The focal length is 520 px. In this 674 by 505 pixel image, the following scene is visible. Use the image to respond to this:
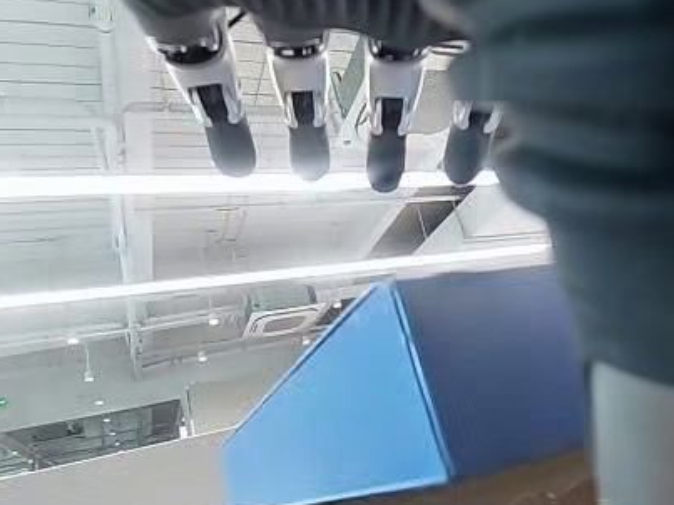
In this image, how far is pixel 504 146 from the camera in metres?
0.065

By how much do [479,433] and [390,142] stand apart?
0.140 metres

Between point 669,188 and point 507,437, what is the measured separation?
5.1 centimetres

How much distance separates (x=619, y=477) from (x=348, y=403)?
2.28 inches

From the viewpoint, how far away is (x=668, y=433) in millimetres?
58

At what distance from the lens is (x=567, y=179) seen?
2.26 inches

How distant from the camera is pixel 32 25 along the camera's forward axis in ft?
6.896

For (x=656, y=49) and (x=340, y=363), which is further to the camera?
(x=340, y=363)

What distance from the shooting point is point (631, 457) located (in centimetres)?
6.2

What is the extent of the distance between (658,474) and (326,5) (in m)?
0.083

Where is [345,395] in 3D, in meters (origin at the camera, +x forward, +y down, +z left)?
(0.112, 0.031, -0.002)

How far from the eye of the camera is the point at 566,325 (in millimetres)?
104

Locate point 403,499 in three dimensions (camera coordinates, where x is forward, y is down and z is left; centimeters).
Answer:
(12.1, 5.9, -1.6)

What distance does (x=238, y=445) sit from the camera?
216mm

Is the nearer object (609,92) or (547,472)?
(609,92)

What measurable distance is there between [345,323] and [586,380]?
5.1 cm

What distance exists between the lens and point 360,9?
91mm

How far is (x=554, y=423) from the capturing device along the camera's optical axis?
0.306 feet

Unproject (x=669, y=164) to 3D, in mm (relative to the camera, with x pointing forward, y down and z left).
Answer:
(51, -8, -31)

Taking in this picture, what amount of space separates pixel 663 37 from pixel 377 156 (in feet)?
0.541
